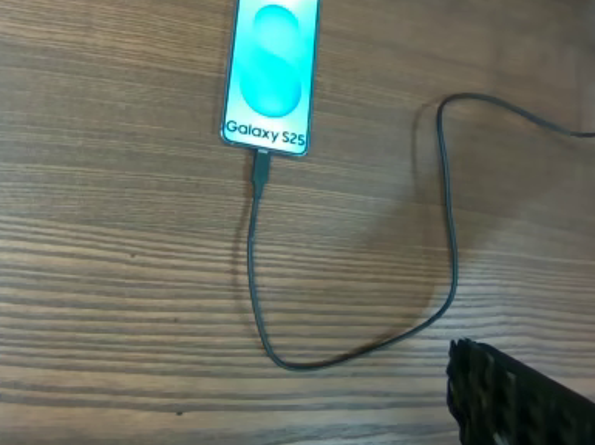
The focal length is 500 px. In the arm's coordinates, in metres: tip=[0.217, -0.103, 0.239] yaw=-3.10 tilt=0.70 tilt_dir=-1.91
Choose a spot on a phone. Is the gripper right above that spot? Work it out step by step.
Phone: pixel (277, 11)
Going straight down, the gripper lands at: (108, 306)
Error right in the picture ≈ 0.120 m
Error up in the picture ≈ 0.229 m
Picture right, in the arm's axes = (cos(yaw), sin(yaw)) = (cos(-3.10), sin(-3.10)) = (-0.999, -0.042)
Picture up, in the arm's axes = (-sin(yaw), cos(yaw)) = (0.042, -0.999)
Move = error right × picture right + error up × picture up = 0.120 × (-0.999, -0.042) + 0.229 × (0.042, -0.999) = (-0.110, -0.234) m
Target = tip + move = (0.217, -0.103) + (-0.110, -0.234) = (0.107, -0.337) m
Distance to move = √((-0.110)² + (-0.234)²) = 0.259 m
Lined up (within 0.02 m)? 0.259 ≥ 0.02, so no
